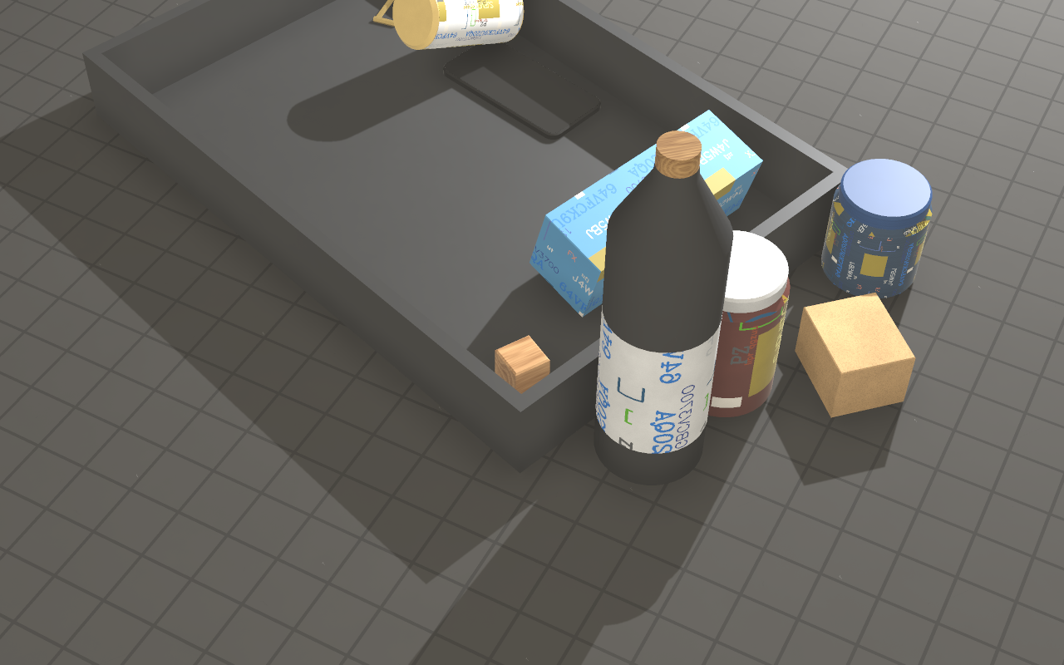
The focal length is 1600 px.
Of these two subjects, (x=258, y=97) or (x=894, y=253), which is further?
(x=258, y=97)

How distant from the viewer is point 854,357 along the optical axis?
1273 mm

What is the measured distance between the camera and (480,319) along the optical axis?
1.367 meters

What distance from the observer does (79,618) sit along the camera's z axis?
1.163m

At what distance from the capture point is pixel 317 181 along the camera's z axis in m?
1.484

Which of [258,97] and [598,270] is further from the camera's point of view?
[258,97]

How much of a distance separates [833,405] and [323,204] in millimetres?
500

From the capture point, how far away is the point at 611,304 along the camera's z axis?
1136 millimetres

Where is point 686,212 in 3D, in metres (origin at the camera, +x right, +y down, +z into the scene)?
(0.103, -0.080, 1.067)

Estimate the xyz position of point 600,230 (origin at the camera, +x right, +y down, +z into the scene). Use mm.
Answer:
(57, -85, 1332)

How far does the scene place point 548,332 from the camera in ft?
4.455

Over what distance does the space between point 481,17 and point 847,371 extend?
530 mm

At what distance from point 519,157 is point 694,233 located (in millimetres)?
464

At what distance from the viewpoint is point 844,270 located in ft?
4.515

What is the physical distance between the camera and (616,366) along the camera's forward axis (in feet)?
3.844

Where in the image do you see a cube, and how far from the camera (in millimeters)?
(521,364), 1289 millimeters

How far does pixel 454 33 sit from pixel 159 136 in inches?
11.64

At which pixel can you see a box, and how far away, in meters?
(854,354), 1.274 meters

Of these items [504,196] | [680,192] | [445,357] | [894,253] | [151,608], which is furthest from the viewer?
[504,196]
